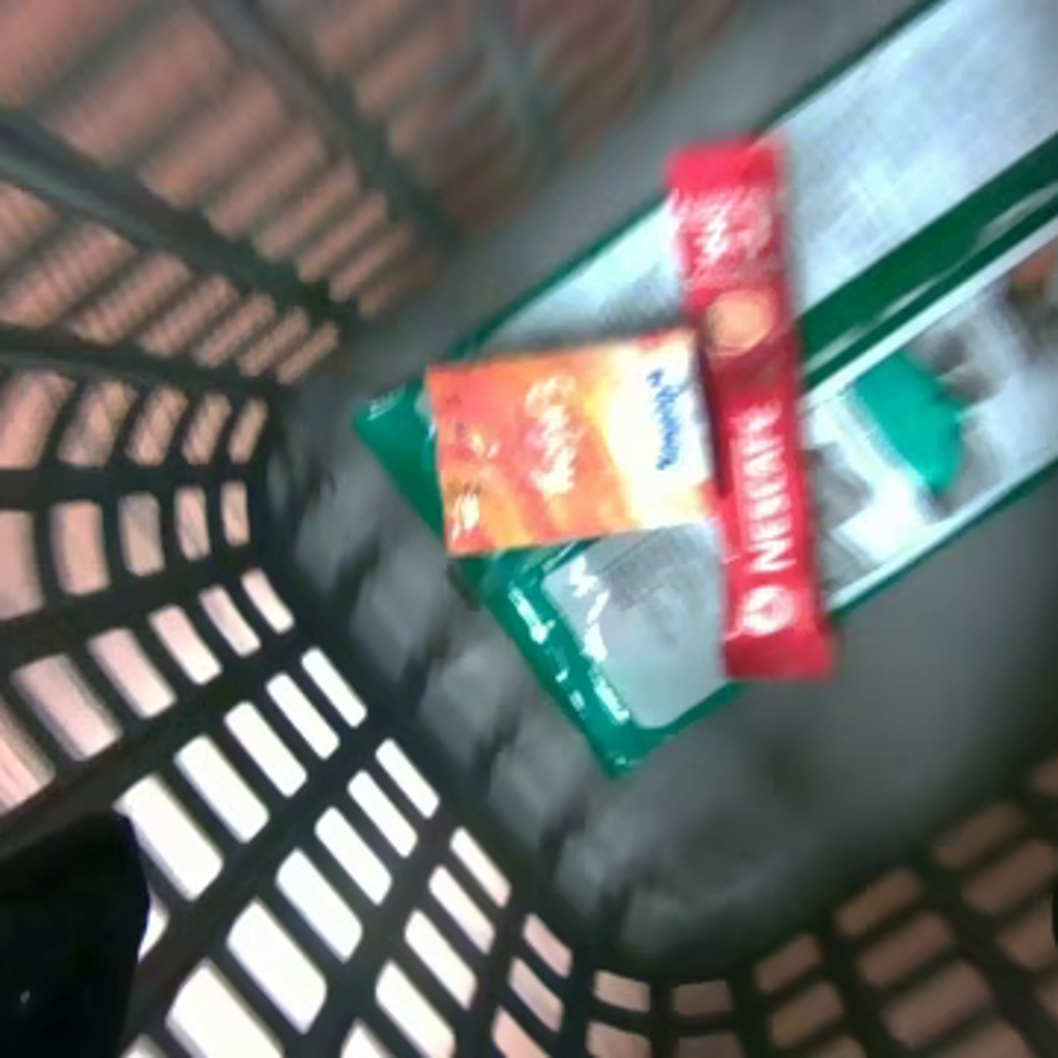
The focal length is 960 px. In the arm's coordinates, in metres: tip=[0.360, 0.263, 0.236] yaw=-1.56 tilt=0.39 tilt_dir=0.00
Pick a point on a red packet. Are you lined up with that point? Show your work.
Red packet: at (724, 174)
Going straight down, the gripper lands at: (586, 592)
Offset right in the image ≈ 0.040 m
Offset up in the image ≈ 0.126 m
Image right, in the arm's axes = (cos(yaw), sin(yaw)) = (cos(-1.56), sin(-1.56)) = (0.011, -1.000)
Image up, in the arm's axes = (-sin(yaw), cos(yaw)) = (1.000, 0.011)
Move = offset right * image right + offset up * image up = 0.040 * (0.011, -1.000) + 0.126 * (1.000, 0.011) = (0.126, -0.039) m
Goal = tip + move = (0.360, 0.263) + (0.126, -0.039) = (0.486, 0.224) m
Length of the move = sqrt(0.126^2 + (-0.039)^2) = 0.132 m
Lined up (within 0.02 m)? 0.132 >= 0.02, so no
